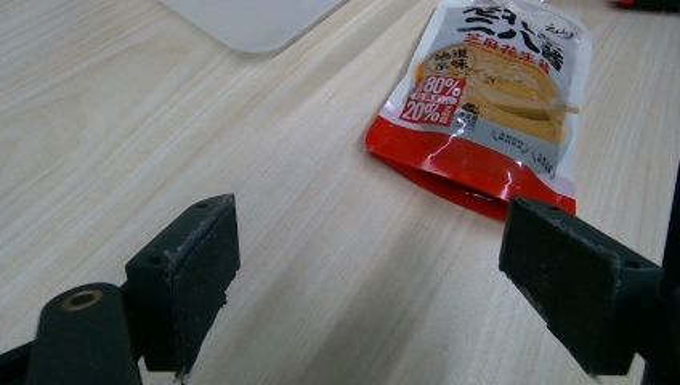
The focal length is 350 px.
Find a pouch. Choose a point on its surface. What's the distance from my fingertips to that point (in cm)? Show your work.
Where the fingertips would meet: at (369, 215), depth ≈ 11.4 cm
Pouch: at (488, 89), depth ≈ 16.1 cm
Forward = object depth − fingertip depth = 16.1 − 11.4 = 4.7 cm
Right of the fingertips ≈ 5.9 cm
Down from the fingertips ≈ -5.6 cm
Total distance = √(forward² + right² + down²) = √(4.7² + 5.9² + (-5.6)²) = 9.4 cm
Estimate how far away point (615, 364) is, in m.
0.07
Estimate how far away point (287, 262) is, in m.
0.13
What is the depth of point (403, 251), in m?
0.14
